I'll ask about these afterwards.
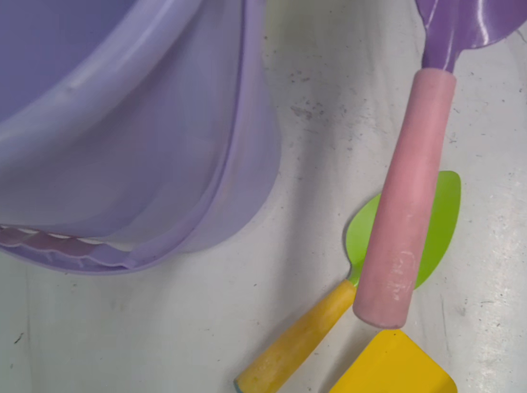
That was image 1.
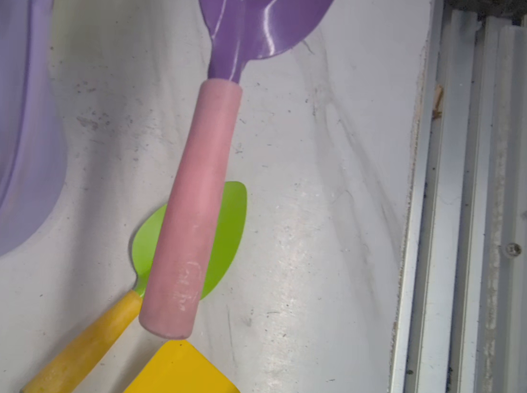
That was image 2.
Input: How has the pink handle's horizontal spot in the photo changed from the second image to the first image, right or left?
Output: Right
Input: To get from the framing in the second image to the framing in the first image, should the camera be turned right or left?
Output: Left
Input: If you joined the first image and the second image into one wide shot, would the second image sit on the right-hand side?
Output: Yes
